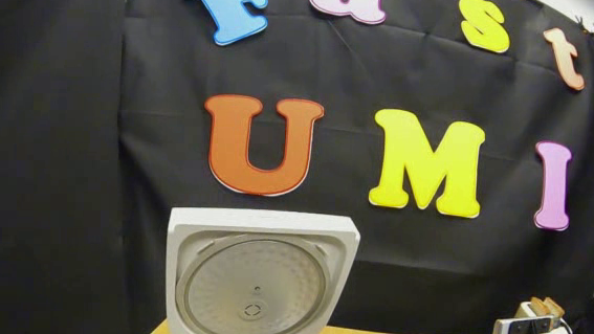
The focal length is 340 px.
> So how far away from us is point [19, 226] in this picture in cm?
Looks like 50.9 centimetres.
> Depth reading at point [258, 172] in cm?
It's about 86.2 centimetres away.
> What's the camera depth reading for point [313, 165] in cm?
Maybe 86.4 centimetres.
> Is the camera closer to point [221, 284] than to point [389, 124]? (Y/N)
Y
